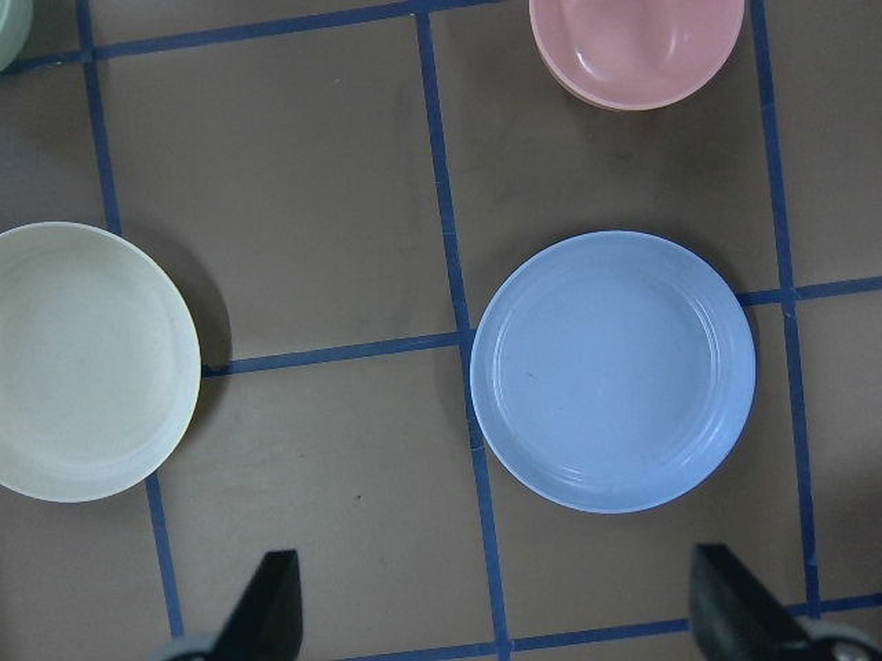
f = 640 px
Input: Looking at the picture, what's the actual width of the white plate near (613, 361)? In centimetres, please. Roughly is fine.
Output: 20 centimeters
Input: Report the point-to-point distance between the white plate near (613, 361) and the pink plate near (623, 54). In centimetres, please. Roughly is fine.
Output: 22 centimeters
